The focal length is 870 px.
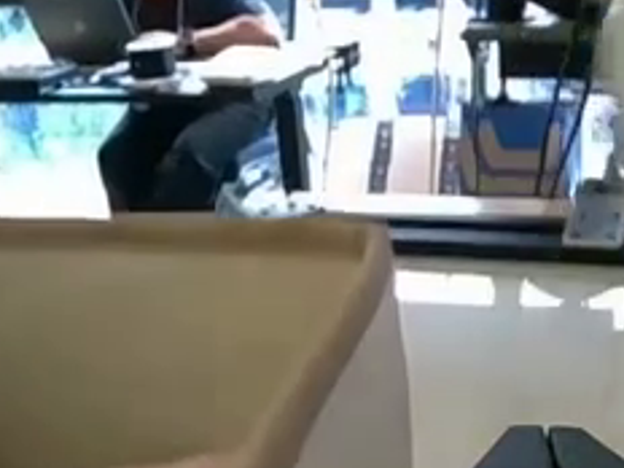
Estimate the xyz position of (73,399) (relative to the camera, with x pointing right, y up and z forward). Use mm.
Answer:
(-71, -50, 271)

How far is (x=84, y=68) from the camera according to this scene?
2381 mm

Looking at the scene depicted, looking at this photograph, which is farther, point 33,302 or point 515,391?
point 515,391

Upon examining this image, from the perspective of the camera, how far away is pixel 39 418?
0.911 feet

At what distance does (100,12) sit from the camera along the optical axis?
7.957 ft

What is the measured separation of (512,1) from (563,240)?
0.474m

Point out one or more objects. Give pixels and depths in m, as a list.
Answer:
- desk [259, 65]: 2.274 m

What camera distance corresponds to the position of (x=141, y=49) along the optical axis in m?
2.200

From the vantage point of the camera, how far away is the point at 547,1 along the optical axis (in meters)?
1.090

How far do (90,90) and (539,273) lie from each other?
1.620m

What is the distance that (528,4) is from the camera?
110.1 cm

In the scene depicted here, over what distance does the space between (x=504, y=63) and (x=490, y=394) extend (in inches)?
25.47

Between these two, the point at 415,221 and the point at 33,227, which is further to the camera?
the point at 415,221

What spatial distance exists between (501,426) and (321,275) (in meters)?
0.305

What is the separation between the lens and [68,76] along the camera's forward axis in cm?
227.1

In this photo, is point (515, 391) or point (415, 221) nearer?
point (515, 391)

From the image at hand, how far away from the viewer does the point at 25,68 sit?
7.810 ft

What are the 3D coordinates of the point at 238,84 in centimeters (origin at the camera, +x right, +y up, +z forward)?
(-16.0, 33.7, 208.1)
